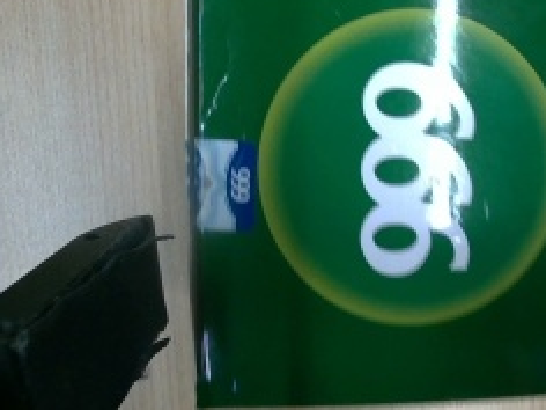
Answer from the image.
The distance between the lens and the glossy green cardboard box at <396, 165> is eight centimetres.
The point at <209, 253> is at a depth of nine centimetres.
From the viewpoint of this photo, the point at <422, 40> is eight centimetres away.
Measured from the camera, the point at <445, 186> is eight centimetres away.
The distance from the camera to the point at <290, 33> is eight centimetres.
